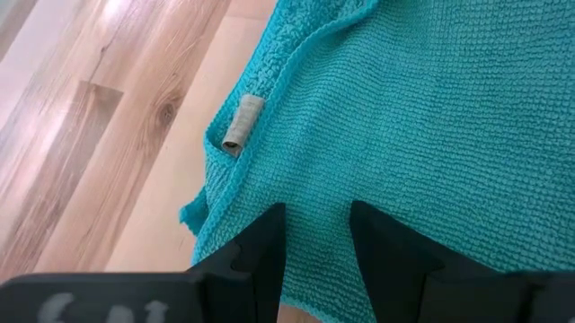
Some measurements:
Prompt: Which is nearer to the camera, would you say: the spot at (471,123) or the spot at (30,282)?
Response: the spot at (30,282)

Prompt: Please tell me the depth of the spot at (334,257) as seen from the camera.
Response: approximately 10.1 cm

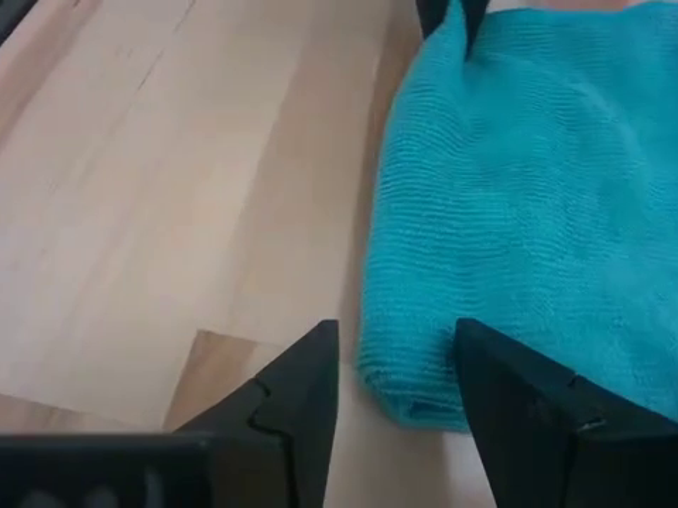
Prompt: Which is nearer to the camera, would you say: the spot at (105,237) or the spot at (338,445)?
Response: the spot at (338,445)

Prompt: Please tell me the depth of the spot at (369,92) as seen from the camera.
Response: approximately 16.5 cm

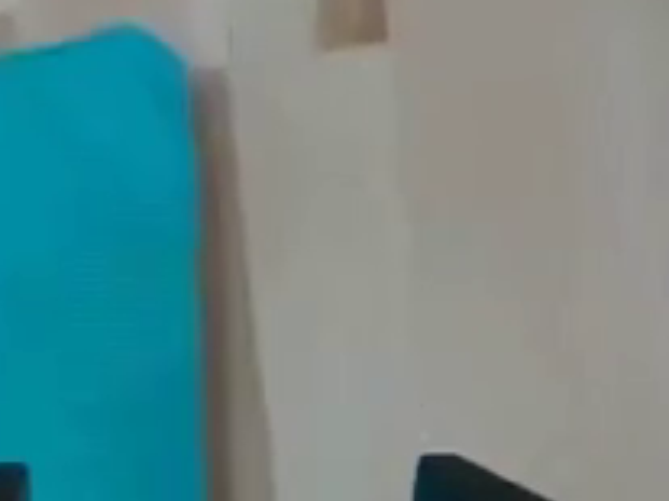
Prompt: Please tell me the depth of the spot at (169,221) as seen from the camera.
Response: approximately 21.5 cm

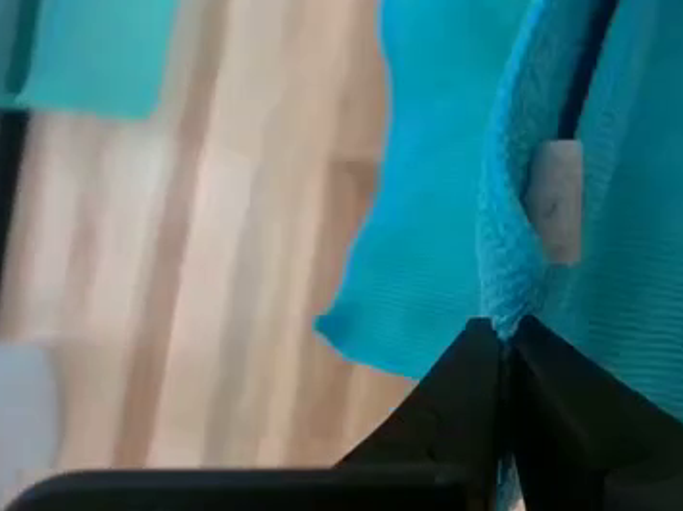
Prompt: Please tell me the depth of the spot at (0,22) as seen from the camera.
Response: approximately 45.6 cm

